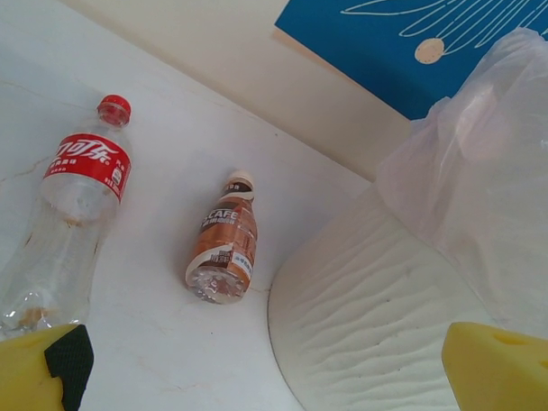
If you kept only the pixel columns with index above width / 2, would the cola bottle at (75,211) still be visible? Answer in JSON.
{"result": "no"}

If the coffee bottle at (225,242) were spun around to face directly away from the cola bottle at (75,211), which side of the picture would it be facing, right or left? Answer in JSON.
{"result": "right"}

